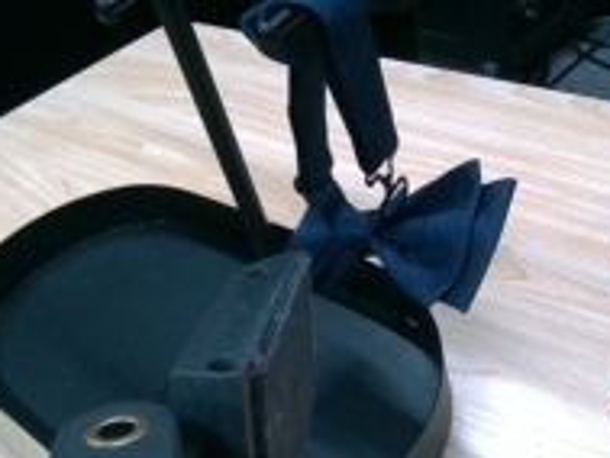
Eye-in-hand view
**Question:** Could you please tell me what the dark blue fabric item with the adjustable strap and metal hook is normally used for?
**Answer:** It is normally worn around the neck as a dressy accessory.

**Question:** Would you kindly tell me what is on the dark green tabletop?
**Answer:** The tabletop is actually a light wood colour rather than dark green, and a dark, rounded tray-like base is on it.

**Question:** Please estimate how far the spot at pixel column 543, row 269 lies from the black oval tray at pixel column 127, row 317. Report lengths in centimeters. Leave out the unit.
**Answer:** 22.7

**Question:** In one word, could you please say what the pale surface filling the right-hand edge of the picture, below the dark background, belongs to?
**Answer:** Table

